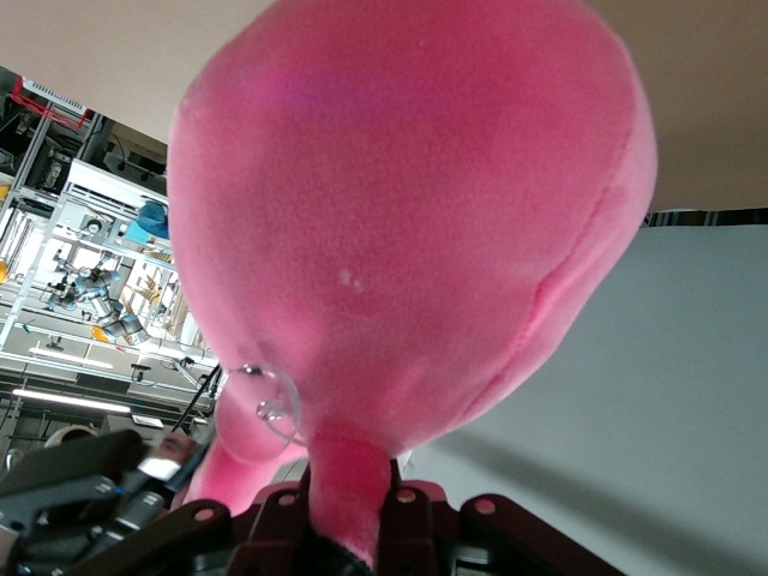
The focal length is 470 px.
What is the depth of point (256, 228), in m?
0.12
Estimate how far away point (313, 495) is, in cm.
11.7
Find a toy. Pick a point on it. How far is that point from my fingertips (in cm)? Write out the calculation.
Where the fingertips would meet: pixel (356, 458), depth ≈ 16.4 cm
Toy: pixel (407, 205), depth ≈ 11.2 cm
Forward = object depth − fingertip depth = 11.2 − 16.4 = -5.2 cm
Right of the fingertips ≈ 1.6 cm
Down from the fingertips ≈ -8.0 cm
Distance = √(forward² + right² + down²) = √((-5.2)² + 1.6² + (-8.0)²) = 9.7 cm
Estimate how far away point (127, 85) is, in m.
0.95
